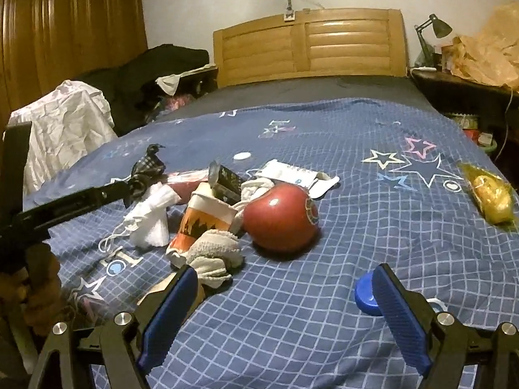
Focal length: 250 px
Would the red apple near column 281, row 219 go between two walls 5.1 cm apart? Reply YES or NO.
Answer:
NO.
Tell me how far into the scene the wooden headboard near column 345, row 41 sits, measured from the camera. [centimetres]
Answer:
149.8 cm.
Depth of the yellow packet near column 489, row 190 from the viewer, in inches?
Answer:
9.5 in.
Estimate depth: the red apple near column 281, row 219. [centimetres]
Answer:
23.6 cm.
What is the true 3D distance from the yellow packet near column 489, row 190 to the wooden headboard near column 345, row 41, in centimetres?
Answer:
168.5 cm.
